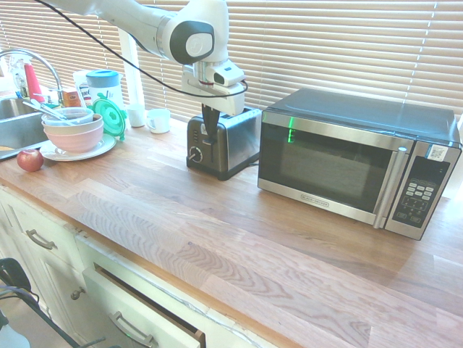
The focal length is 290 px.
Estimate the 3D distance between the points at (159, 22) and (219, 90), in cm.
20.0
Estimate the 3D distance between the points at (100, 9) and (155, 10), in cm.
11.9
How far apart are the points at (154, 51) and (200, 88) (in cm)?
15.4
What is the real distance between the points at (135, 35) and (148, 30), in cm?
4.1
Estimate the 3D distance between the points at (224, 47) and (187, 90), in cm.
17.6
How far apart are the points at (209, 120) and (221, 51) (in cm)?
19.6
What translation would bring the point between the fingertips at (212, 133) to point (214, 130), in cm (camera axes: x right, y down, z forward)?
0.7, -0.8, -1.8
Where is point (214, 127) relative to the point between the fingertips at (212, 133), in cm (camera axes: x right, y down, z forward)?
0.8, -1.4, -2.7
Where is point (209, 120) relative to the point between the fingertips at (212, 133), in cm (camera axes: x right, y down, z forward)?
-0.6, -3.1, -3.6
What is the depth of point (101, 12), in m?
0.536
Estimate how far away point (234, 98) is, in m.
0.679
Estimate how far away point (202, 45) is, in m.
0.592
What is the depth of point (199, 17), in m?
0.579
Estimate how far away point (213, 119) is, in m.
0.781
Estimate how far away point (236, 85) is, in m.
0.681
